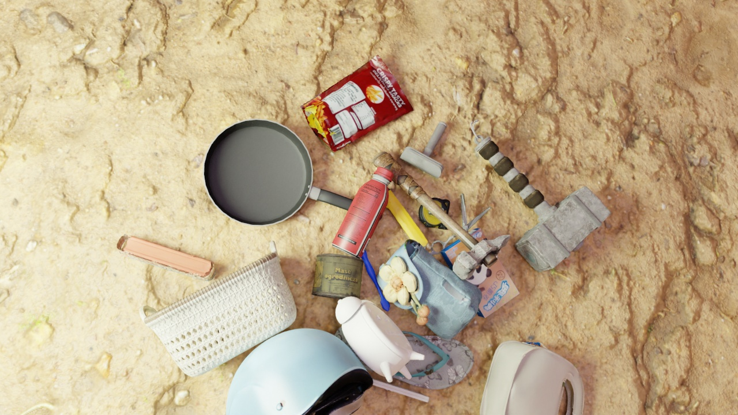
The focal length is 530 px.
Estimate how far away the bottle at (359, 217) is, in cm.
100.7
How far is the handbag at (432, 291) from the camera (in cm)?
96.8
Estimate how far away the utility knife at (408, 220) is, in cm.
104.4
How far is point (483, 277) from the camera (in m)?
1.00
